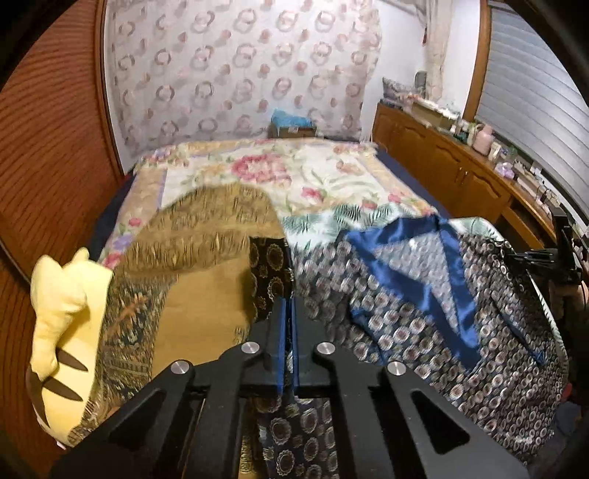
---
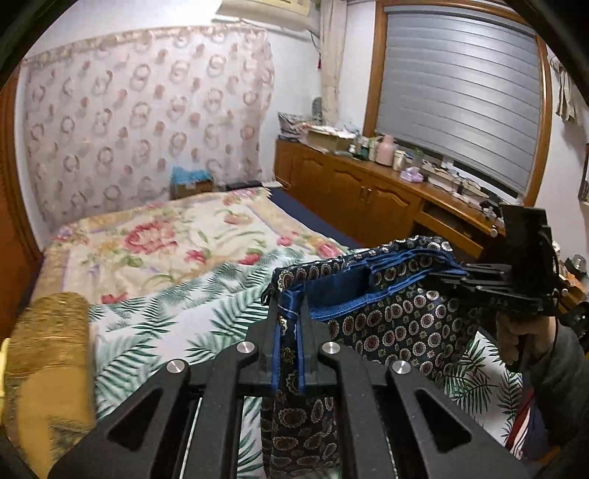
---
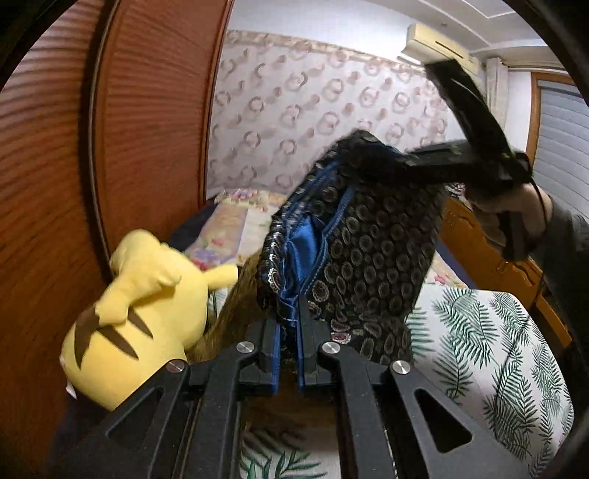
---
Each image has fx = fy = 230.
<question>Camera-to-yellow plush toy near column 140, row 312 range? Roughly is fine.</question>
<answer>30 cm</answer>
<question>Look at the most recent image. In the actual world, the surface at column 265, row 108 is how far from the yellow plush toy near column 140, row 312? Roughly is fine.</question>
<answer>176 cm</answer>
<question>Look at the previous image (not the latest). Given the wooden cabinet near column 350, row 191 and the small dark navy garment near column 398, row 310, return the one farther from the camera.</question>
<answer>the wooden cabinet</answer>
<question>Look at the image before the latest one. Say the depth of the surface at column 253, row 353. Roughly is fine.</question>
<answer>7 cm</answer>
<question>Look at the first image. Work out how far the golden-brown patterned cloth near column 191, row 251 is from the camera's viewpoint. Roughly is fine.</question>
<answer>19 cm</answer>
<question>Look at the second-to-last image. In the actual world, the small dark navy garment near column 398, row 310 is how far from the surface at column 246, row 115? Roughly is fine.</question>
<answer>198 cm</answer>
